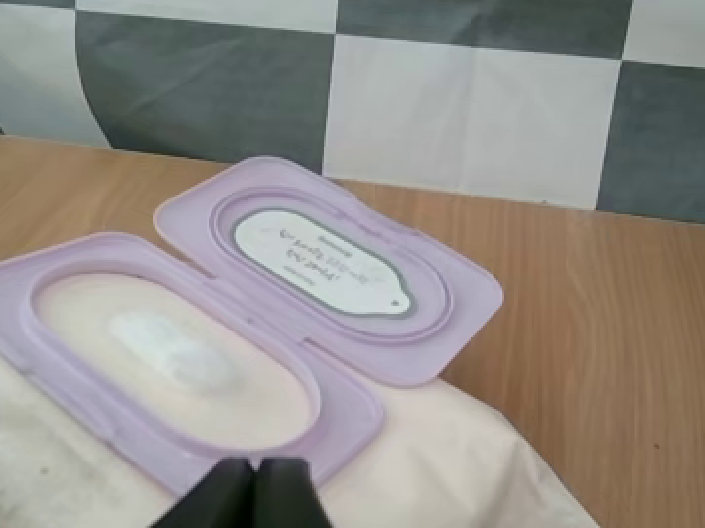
Operator: camera-to-spot at pixel column 78, row 28 minus camera-to-spot at pixel column 183, row 437? Round it.
Robot: 0.29 m.
Operator: Camera distance of the spot at pixel column 656, row 294? Round it.
Robot: 0.36 m.
Operator: I need the actual distance from the spot at pixel column 4, row 126 to the spot at pixel column 78, row 28, not the on-screen one. Round it.
Robot: 0.10 m.
Operator: How far is the spot at pixel column 489, row 259 from where the picture was taken? Round it.
Robot: 0.38 m.
Operator: How far does the spot at pixel column 431, row 245 lie from the point of view of this shot? Round it.
Robot: 0.27 m.
Operator: Give me the direct distance from the spot at pixel column 183, row 437 to the spot at pixel column 656, row 294. Round it.
Robot: 0.26 m.
Operator: Depth check: which is nearer the camera, the spot at pixel column 4, row 126 or the spot at pixel column 151, row 302?
Robot: The spot at pixel column 151, row 302.
